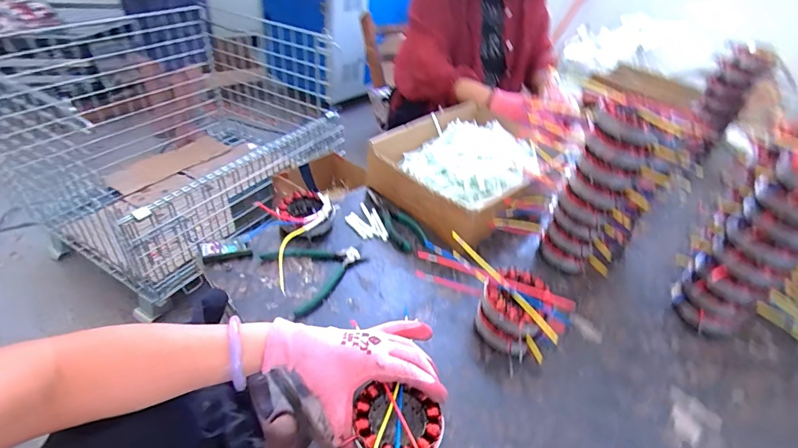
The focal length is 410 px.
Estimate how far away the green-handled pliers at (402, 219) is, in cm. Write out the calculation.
Edges: (367, 189), (411, 250)
Real span across the line of sight ≈ 12.7 cm
Span in the image = sqrt((411 - 367)^2 + (250 - 189)^2) = 75 px
Distance = focal length * real span / span in the image = 410 * 12.7 / 75 = 69.4 cm
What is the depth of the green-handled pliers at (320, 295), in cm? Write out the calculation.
Edges: (259, 257), (363, 258)
Real span across the line of sight ≈ 14.8 cm
Span in the image = sqrt((363 - 259)^2 + (258 - 257)^2) = 104 px
Distance = focal length * real span / span in the image = 410 * 14.8 / 104 = 58.3 cm
